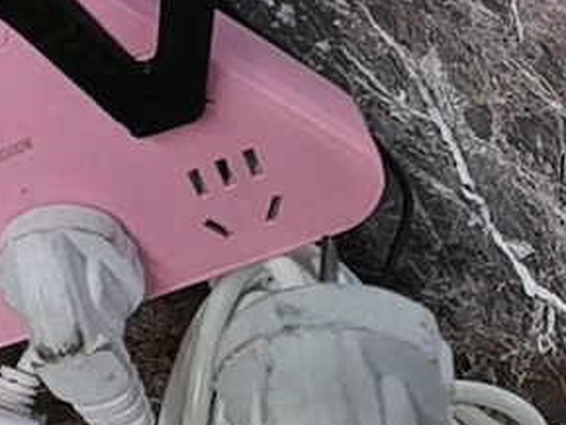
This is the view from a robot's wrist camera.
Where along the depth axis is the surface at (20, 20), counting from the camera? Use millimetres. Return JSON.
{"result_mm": 104}
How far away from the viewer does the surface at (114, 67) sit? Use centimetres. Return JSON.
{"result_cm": 11.6}
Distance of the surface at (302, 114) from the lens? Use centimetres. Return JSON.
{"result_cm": 13.9}
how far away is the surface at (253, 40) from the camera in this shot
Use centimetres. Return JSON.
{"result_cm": 14.4}
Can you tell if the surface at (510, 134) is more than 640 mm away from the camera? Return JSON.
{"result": false}
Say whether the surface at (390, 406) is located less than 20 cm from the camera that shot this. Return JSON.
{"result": true}
